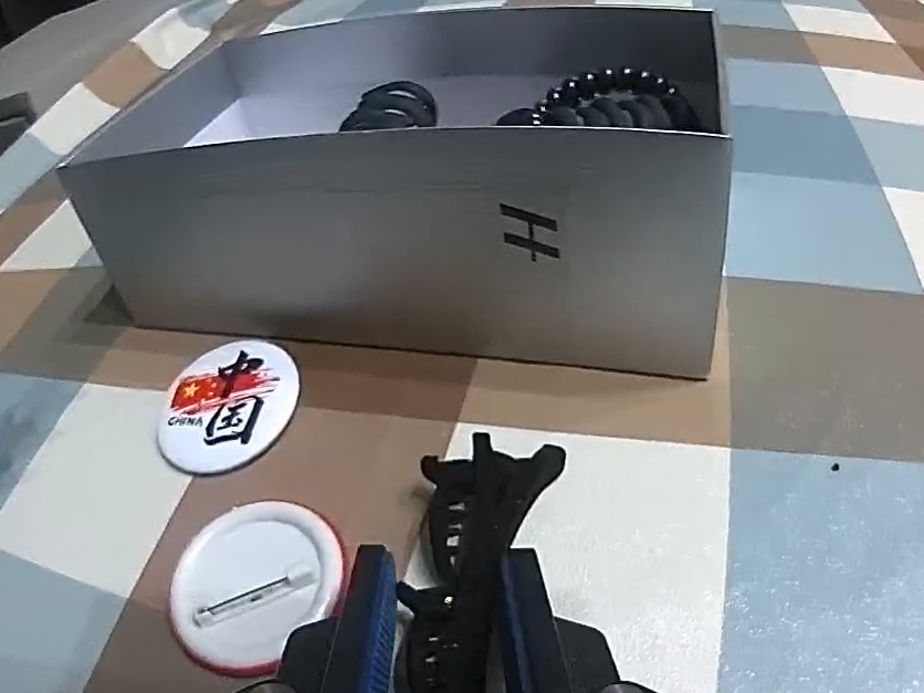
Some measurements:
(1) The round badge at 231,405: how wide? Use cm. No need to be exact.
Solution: Close to 4 cm.
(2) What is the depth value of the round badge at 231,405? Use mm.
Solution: About 171 mm from the camera.
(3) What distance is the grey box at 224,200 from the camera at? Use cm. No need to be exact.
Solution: Roughly 16 cm from the viewpoint.
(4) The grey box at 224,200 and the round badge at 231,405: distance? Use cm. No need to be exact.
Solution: Approximately 5 cm.
